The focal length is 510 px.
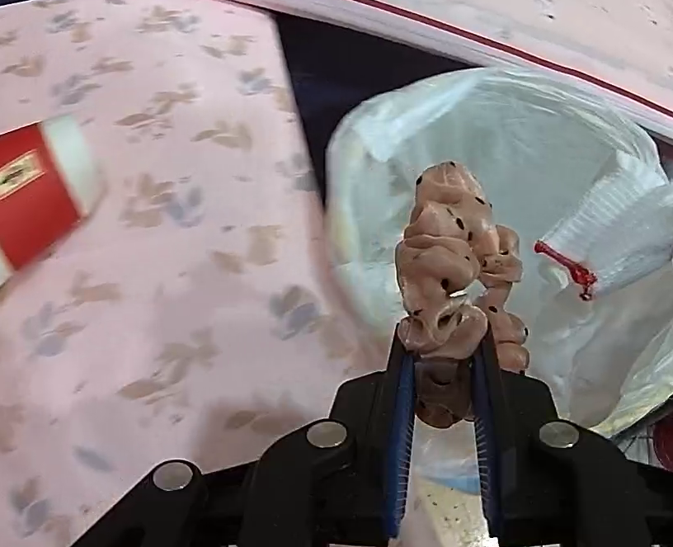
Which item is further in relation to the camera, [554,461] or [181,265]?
[181,265]

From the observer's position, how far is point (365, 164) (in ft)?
0.919

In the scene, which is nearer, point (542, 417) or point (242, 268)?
point (542, 417)

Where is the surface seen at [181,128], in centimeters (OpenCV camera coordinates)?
(-9.4, -8.2, 28.4)

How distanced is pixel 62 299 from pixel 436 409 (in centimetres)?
19.9

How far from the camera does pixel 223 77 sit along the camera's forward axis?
0.307 m

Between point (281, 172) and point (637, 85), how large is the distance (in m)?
0.289

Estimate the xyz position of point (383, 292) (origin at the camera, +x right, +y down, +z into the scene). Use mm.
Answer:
(22, 9, 244)

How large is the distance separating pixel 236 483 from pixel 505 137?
0.356 meters

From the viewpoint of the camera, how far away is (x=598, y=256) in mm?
170

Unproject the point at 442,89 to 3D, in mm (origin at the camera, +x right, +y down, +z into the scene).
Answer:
(66, -118, 307)

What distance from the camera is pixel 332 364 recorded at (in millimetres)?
239

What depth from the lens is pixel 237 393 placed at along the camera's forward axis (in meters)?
0.228

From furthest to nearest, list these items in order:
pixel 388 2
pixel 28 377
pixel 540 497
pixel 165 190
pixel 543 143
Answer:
pixel 543 143
pixel 388 2
pixel 165 190
pixel 28 377
pixel 540 497

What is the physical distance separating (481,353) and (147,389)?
17.2 centimetres

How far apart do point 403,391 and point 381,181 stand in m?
0.265

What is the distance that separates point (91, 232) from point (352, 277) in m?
0.141

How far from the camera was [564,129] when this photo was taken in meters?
0.345

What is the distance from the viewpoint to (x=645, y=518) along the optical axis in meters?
0.053

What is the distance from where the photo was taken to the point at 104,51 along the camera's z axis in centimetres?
30.1

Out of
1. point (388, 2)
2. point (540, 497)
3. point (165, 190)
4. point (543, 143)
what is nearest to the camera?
point (540, 497)

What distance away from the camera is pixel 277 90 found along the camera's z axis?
0.313 metres

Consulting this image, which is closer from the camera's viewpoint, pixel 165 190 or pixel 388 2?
pixel 165 190
